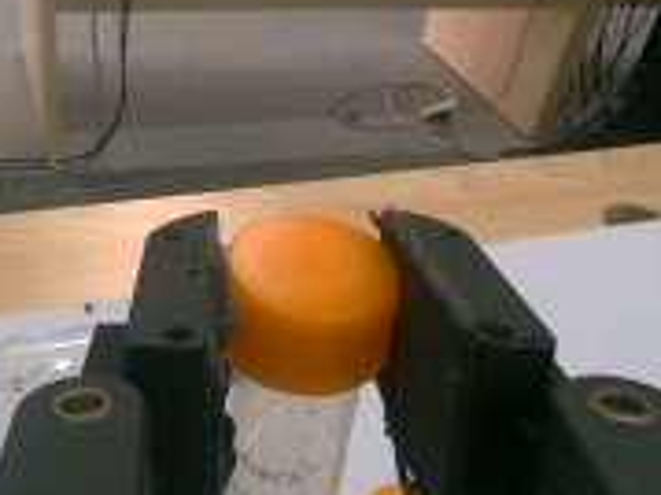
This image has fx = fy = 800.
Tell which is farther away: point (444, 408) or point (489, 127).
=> point (489, 127)
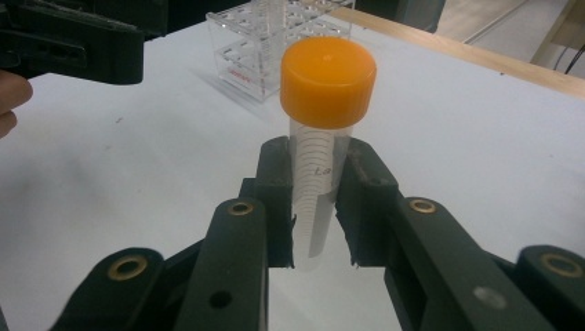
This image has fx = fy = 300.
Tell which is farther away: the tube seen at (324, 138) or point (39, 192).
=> point (39, 192)
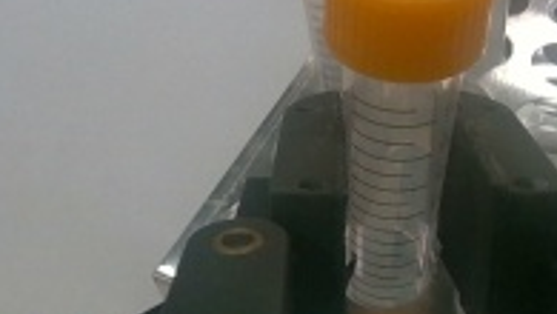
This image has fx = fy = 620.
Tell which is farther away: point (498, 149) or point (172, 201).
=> point (172, 201)
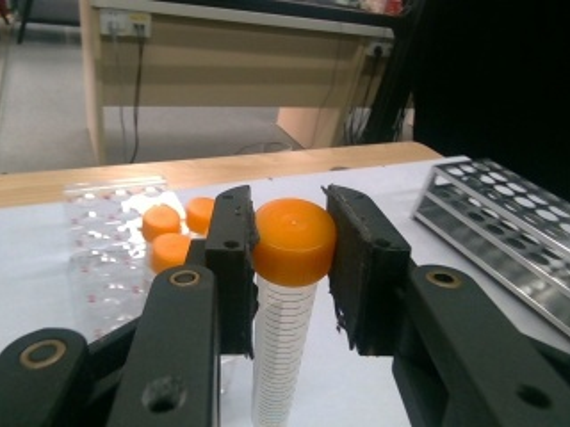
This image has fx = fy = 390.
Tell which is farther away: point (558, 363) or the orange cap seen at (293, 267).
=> the orange cap seen at (293, 267)
